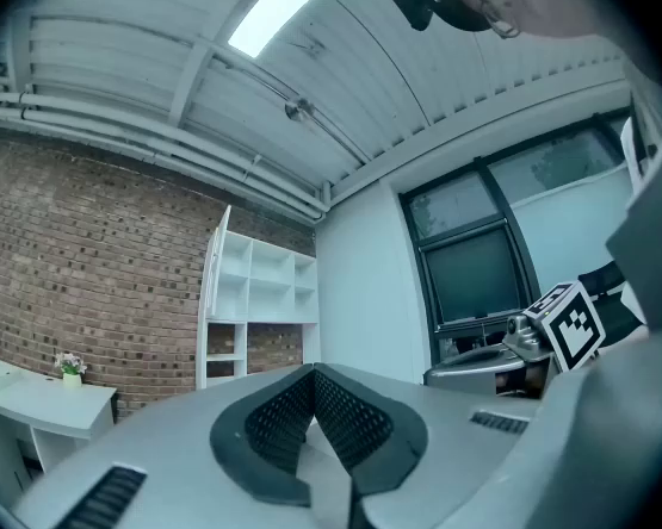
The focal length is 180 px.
How far is the point at <335, 336> from me, looking through this camera? Use m. Round it. Number only.
1.9

Give the depth of the door at <218, 255> relative to the camera. Use m. Round it. Number only.
0.9

I want to know how far the point at <326, 322> is from the camera. Use m. Round it. Number only.
2.0

From the camera's point of view, is the point at <192, 315> more than 0.48 metres away?
yes

Find the distance between the point at <404, 275> and the camera. Use m. Round it. Number only.
1.5

Is it the case that the point at <325, 392> is closer to the camera than the point at <446, 150>?
yes

